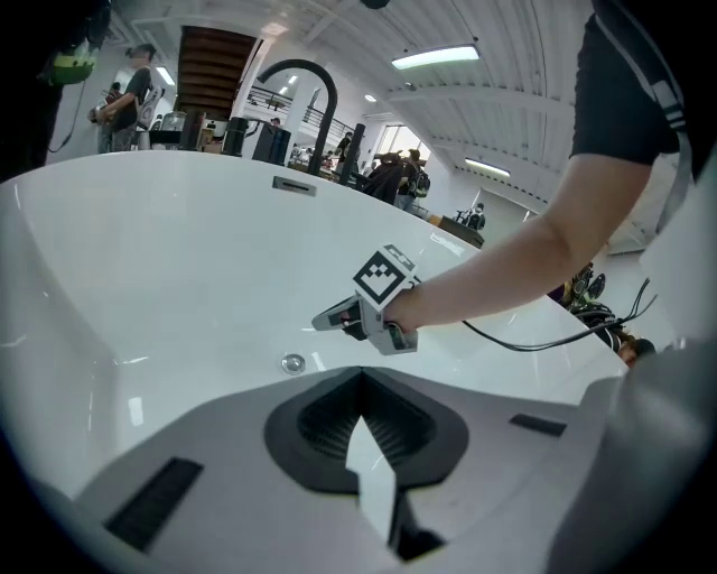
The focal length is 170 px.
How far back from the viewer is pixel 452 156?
151.43 inches

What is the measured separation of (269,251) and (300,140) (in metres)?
7.85

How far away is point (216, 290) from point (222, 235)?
12.3 cm

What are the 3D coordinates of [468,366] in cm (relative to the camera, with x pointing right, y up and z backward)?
(58.6, -42.1, -75.2)

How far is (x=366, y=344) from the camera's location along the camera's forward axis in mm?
593

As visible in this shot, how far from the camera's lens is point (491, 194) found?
393.6cm

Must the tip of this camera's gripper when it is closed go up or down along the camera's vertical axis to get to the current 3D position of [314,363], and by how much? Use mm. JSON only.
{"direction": "down", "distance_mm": 174}

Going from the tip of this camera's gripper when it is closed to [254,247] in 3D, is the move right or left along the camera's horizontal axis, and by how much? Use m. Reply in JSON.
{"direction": "left", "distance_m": 0.230}

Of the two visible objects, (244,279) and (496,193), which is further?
(496,193)

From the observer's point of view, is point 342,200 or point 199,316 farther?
point 342,200

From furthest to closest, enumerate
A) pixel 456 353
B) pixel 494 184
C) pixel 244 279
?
pixel 494 184 > pixel 456 353 > pixel 244 279

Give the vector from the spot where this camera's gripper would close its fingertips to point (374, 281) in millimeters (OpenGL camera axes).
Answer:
(19, 60, -149)

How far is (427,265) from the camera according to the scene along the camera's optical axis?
2.483ft

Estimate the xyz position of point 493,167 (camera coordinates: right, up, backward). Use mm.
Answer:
(2924, 2551, -2619)

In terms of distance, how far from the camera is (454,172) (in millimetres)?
4369

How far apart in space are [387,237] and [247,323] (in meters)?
0.52

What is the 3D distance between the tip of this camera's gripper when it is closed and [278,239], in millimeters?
350

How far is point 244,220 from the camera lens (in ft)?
0.96

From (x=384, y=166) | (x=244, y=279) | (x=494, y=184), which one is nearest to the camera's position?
(x=244, y=279)

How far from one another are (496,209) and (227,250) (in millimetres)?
6084

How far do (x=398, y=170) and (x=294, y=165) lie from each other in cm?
156.8

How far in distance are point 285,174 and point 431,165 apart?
21.037 ft

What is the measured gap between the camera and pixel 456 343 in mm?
822

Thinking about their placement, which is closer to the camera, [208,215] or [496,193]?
[208,215]

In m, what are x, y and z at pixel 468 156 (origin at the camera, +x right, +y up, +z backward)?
(2.635, 3.071, -3.004)

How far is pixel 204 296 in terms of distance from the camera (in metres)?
0.30

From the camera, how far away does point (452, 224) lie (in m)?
1.68
